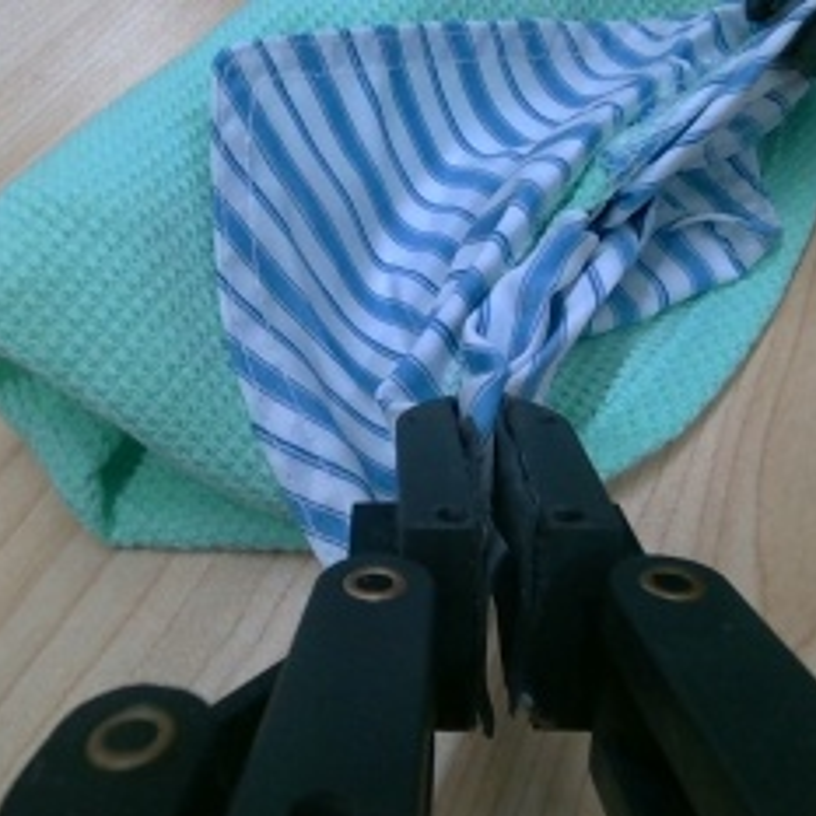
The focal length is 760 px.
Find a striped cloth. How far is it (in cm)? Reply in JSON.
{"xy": [492, 194], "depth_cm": 12.6}
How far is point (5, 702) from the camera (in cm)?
12.2
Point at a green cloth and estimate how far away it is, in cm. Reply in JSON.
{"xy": [71, 278], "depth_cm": 11.8}
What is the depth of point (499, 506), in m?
0.094
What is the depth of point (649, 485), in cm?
12.7
